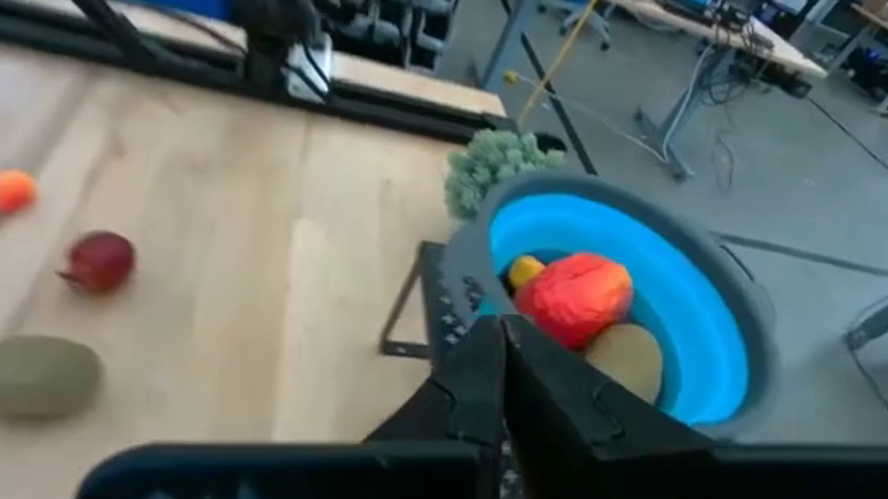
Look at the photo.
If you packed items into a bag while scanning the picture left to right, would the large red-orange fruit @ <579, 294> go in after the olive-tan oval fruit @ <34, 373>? yes
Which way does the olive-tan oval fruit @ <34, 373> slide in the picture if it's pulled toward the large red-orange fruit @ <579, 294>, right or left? right
